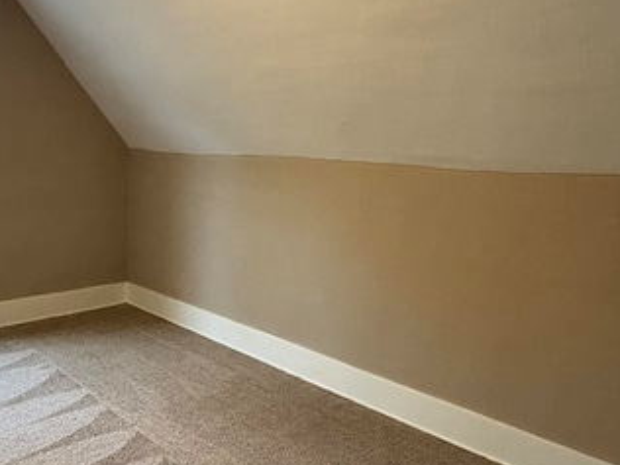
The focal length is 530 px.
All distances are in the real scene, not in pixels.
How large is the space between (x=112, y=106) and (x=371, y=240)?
2032 mm

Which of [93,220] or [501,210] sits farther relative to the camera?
[93,220]

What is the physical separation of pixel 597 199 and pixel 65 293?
125 inches

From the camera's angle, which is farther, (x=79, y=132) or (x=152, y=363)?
(x=79, y=132)

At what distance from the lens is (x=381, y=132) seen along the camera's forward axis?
256 centimetres

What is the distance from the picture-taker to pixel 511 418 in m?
2.42

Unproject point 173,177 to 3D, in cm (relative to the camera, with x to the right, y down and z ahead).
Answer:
(-97, -38, 362)

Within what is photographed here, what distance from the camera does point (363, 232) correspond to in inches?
110

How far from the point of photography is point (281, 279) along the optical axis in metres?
3.13

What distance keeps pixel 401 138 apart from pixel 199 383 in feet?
5.22

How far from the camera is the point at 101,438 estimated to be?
6.82ft

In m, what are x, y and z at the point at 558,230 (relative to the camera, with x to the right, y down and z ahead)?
(0.92, 0.01, 2.31)

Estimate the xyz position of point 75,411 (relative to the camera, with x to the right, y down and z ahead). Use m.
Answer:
(-1.11, 0.85, 2.26)

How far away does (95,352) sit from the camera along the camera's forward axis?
297cm

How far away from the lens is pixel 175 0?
2.45 metres

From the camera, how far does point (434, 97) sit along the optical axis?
89.1 inches

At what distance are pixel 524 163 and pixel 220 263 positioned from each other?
1.83m

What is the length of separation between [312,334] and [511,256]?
111 centimetres

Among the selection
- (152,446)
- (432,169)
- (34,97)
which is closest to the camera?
(152,446)

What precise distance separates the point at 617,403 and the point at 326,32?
180 cm

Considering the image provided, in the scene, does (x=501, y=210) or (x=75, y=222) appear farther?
(x=75, y=222)

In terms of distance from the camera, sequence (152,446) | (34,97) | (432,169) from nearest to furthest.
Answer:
(152,446), (432,169), (34,97)

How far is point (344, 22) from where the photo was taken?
2.15 meters
